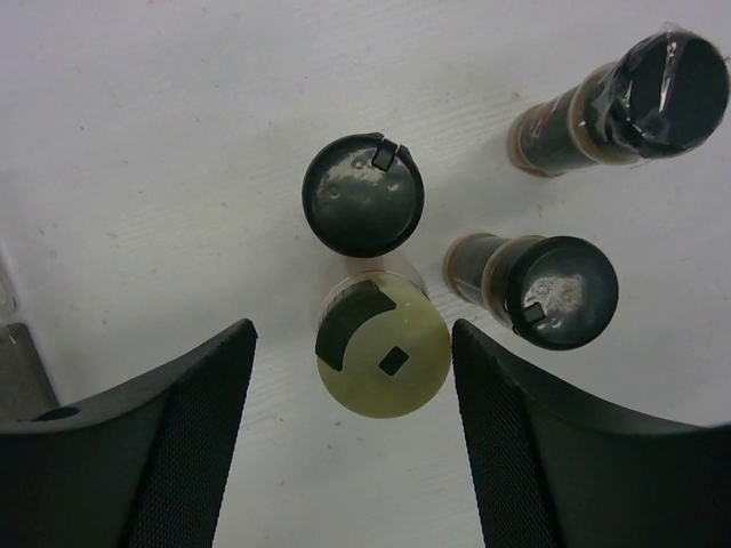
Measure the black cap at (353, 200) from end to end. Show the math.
Physical size ≈ 4.0 cm
Endpoints: (308, 223), (417, 169)
Size in the image = √((417 − 308)² + (223 − 169)²) = 122 px
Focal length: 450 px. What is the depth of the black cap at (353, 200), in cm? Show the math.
Depth = focal length × physical size ÷ size in the image = 450 × 4.0 ÷ 122 = 14.8 cm
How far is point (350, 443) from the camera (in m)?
0.267
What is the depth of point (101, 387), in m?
0.256
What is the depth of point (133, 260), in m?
0.248
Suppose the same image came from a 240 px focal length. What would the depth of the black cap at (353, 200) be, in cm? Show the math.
Depth = focal length × physical size ÷ size in the image = 240 × 4.0 ÷ 122 = 7.9 cm
